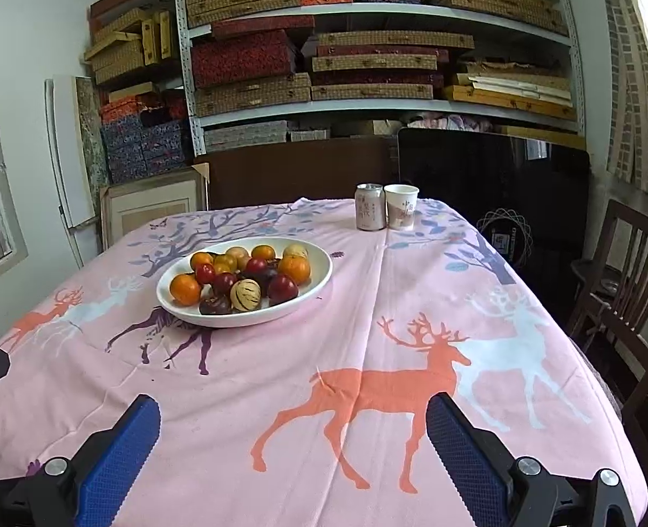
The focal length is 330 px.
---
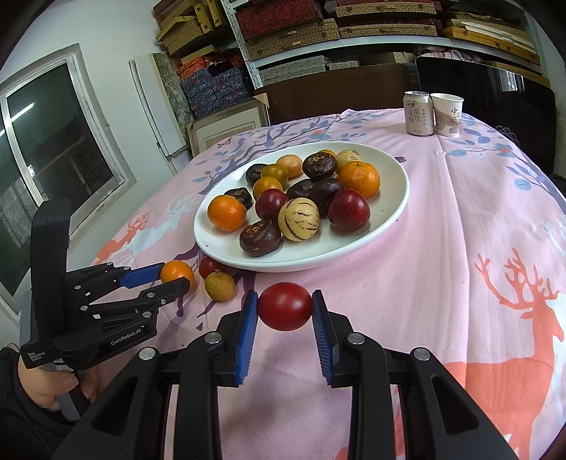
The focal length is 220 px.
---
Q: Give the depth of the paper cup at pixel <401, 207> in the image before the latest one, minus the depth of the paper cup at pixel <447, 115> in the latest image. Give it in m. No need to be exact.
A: 0.36 m.
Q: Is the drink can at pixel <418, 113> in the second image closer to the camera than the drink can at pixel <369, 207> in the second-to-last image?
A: Yes.
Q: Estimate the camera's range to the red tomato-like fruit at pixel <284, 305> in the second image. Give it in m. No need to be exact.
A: 0.11 m.
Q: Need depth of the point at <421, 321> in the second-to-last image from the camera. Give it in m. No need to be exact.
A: 0.38 m.
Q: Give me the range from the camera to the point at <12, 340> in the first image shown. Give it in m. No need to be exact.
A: 0.36 m.
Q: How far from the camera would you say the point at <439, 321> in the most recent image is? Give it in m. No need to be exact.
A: 0.12 m.
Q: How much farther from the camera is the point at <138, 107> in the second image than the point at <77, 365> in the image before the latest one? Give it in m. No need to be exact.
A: 0.76 m.
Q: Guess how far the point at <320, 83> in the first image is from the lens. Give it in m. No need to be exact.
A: 1.33 m.
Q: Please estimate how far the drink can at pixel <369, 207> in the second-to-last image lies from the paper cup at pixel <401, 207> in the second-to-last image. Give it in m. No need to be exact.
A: 0.07 m.
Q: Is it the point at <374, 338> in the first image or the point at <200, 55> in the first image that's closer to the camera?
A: The point at <374, 338> in the first image.
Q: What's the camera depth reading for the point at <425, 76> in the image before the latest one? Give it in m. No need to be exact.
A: 1.30 m.
